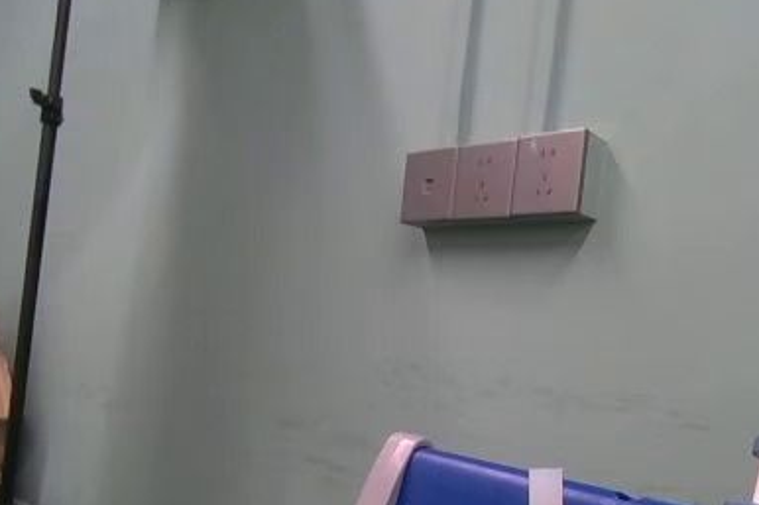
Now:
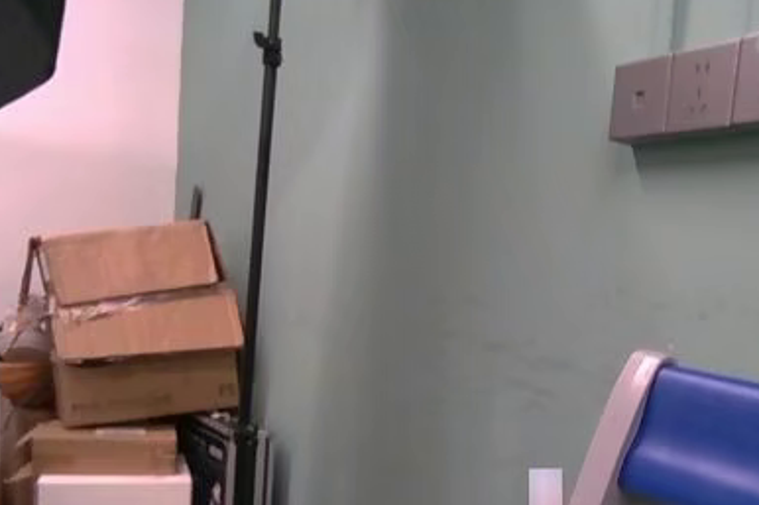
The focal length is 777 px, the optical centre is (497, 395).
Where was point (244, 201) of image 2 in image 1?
[23, 262]
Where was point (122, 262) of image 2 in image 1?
out of view
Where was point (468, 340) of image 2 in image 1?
[263, 415]
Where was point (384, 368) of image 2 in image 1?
[174, 443]
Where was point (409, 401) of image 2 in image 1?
[201, 478]
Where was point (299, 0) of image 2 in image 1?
[92, 60]
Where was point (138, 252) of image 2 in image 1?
out of view
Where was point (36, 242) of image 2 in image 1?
out of view
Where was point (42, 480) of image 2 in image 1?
out of view
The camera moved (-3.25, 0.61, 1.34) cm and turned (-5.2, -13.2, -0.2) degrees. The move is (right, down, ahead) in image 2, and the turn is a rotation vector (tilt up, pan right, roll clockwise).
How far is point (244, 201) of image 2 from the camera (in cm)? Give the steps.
Match in image 1: (23, 262)
Lens distortion: small
With the camera's turn undone = (23, 262) rotated by (5.2, 13.2, 0.2) degrees = (236, 204)
Parallax in x = 236 − 244 = -8 px, too small to triangulate
Estimated depth ≈ 208.2 cm
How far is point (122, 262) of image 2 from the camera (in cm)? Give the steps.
Match in image 1: out of view, so can't triangulate
Estimated depth ≈ 176.5 cm
